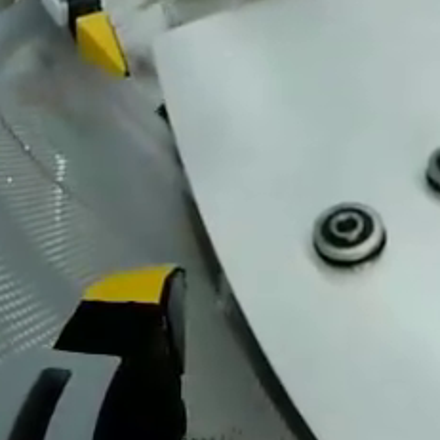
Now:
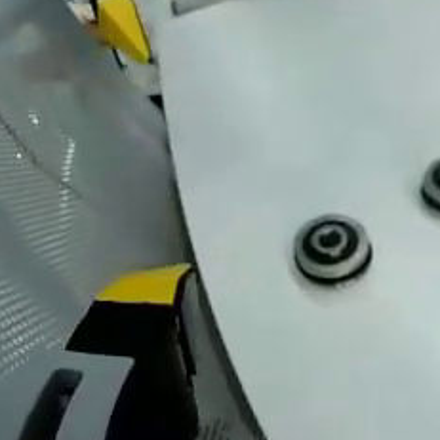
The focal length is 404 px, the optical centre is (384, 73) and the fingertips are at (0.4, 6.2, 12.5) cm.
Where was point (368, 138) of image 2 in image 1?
[370, 132]
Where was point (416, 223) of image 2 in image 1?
[423, 207]
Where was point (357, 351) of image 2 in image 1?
[380, 328]
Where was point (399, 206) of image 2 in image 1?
[406, 192]
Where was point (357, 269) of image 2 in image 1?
[373, 252]
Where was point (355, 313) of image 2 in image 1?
[373, 295]
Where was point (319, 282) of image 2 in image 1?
[338, 266]
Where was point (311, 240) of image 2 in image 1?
[329, 227]
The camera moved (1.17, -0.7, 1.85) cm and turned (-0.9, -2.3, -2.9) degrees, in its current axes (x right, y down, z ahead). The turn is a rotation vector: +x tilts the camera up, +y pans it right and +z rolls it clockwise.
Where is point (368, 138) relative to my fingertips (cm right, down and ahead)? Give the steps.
Match in image 1: (370, 132)
Lens distortion: small
With the camera's turn undone = (370, 132) rotated by (0.9, 2.3, 2.9) degrees = (383, 125)
Shift in x = 383 - 368 = 15 px
Pixels from centre = 383 - 384 = -1 px
Depth = (focal length · move right - pixels from centre · move ahead) / shift = (404 · 1.17 - (-1) · 1.85) / 15 = (472.68 - (-1.85)) / 15 = 474.53 / 15 = 31.6 cm
Right of the camera = (x - centre x) · depth / focal length = (368 - 384) · 31.6 / 404 = -1.3 cm
Down from the camera = (y - centre y) · depth / focal length = (138 - 73) · 31.6 / 404 = 5.1 cm
From the fingertips = (right, down, depth) - fingertips = (-1.3, 5.1, 31.6) - (0.4, 6.2, 12.5) = (-1.7, -1.1, 19.1) cm
Between the fingers? no
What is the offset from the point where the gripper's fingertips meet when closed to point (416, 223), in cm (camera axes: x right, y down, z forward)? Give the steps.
Match in image 1: (423, 207)
Lens distortion: too large to triangulate
Depth by eye ≈ 23.7 cm
Right of the camera ≈ 2.0 cm
Down from the camera ≈ 9.3 cm
From the fingertips = (right, down, depth) - fingertips = (2.0, 9.3, 23.7) - (0.4, 6.2, 12.5) = (1.6, 3.1, 11.2) cm
Between the fingers? no
